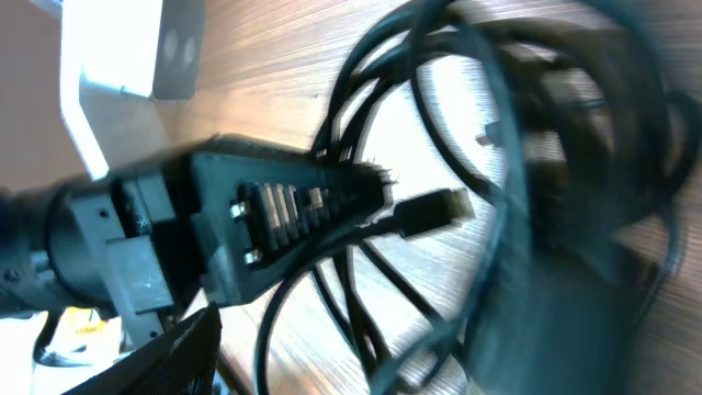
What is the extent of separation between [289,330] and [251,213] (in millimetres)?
373

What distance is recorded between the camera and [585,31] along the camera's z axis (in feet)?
0.745

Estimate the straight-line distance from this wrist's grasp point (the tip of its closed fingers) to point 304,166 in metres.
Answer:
0.068

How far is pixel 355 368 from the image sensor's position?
1.224 ft

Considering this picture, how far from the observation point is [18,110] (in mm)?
705

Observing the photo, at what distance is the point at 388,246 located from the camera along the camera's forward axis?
13.58 inches

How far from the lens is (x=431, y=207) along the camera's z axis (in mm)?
152

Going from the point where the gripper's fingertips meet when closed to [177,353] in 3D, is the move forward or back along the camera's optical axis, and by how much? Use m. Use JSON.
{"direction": "back", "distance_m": 0.024}

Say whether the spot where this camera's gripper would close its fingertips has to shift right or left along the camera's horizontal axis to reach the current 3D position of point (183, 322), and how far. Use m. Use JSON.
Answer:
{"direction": "left", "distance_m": 0.037}

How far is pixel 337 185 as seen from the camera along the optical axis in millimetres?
146

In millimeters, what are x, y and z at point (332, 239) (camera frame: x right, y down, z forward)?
(-6, 18, 151)

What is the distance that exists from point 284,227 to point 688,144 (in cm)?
21.7

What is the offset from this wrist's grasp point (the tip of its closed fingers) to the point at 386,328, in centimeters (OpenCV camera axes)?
(3.8, 9.3, 24.9)

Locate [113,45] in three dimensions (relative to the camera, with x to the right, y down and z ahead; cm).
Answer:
(-7.9, -5.1, 11.9)

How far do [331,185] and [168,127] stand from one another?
36.67 inches

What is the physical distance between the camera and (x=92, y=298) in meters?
0.138

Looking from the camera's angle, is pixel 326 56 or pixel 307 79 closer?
pixel 326 56

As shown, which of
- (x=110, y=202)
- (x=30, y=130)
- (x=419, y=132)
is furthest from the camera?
(x=30, y=130)

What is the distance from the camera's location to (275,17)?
0.529m

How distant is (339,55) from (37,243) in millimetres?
352

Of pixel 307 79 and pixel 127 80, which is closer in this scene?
pixel 127 80

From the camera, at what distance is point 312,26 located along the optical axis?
0.457m

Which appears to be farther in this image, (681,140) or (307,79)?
(307,79)

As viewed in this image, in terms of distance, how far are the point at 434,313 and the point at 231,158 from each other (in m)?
0.237

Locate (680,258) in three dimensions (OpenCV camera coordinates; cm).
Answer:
(17.9, 3.3, 19.0)

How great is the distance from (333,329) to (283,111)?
0.299m

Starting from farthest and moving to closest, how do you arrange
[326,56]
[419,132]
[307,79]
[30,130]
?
[30,130] → [307,79] → [326,56] → [419,132]
